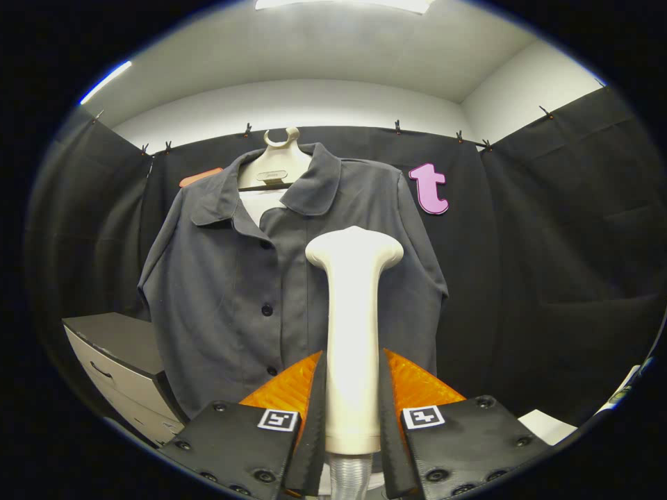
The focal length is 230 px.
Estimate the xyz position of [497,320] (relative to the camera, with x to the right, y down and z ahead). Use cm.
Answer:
(75.0, 37.0, 80.5)

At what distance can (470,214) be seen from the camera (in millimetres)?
906

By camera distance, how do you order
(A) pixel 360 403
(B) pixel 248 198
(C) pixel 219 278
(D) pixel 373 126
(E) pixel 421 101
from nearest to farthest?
(A) pixel 360 403 < (C) pixel 219 278 < (B) pixel 248 198 < (D) pixel 373 126 < (E) pixel 421 101

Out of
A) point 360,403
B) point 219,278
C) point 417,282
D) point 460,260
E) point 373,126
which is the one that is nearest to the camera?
point 360,403

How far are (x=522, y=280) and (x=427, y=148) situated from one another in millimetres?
878

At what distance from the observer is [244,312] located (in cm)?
26.9

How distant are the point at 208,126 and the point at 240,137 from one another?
0.421 meters

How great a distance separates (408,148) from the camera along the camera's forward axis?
1003 millimetres

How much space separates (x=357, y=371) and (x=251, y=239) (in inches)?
9.23

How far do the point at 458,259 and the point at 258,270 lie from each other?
879 millimetres

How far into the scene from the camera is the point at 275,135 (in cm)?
101.8

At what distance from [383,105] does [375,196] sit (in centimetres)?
150.4

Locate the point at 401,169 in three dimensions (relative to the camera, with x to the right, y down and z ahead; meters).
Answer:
(0.314, -0.442, 0.978)

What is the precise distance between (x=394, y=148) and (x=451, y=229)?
0.532 meters

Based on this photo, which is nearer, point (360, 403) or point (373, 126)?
point (360, 403)

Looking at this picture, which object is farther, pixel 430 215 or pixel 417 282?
pixel 430 215

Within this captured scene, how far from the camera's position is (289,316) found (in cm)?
26.9

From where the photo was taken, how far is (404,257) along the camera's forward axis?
274 millimetres

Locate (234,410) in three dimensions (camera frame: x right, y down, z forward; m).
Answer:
(-0.039, 0.067, 0.058)

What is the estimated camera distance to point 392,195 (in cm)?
30.7

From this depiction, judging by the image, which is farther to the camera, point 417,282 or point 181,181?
point 181,181

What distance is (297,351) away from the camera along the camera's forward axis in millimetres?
258

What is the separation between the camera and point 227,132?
110.6cm
